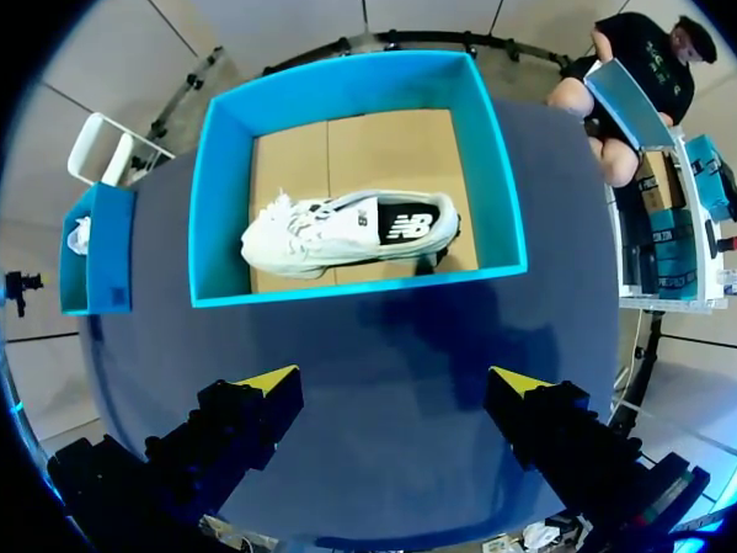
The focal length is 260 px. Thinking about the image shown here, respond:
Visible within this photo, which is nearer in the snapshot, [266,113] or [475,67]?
[475,67]

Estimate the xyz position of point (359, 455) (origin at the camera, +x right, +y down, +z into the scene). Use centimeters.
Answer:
(-2.2, 30.6, 37.0)

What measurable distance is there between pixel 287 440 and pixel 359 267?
336 mm

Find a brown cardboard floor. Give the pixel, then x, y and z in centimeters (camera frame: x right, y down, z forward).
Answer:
(364, 158), at (-0.9, -18.5, 37.8)

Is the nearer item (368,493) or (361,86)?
(361,86)

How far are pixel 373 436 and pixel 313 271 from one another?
282 millimetres

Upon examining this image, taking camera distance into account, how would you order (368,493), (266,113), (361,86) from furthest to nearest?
(368,493) > (266,113) > (361,86)

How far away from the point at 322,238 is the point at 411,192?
4.42 inches

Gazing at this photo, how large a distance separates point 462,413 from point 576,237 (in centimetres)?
36.2

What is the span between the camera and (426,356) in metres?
0.36

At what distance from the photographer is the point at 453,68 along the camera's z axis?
0.855 feet

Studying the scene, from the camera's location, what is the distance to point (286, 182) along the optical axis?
389 mm

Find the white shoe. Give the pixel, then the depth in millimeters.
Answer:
(352,230), 272 millimeters

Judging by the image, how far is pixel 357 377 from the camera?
37.4 cm

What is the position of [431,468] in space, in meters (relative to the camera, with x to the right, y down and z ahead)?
(0.101, 0.340, 0.356)

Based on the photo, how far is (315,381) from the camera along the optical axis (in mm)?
381

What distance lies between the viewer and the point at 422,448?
35.9cm

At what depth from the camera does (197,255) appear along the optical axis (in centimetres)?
26.7

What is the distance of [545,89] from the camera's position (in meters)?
1.05
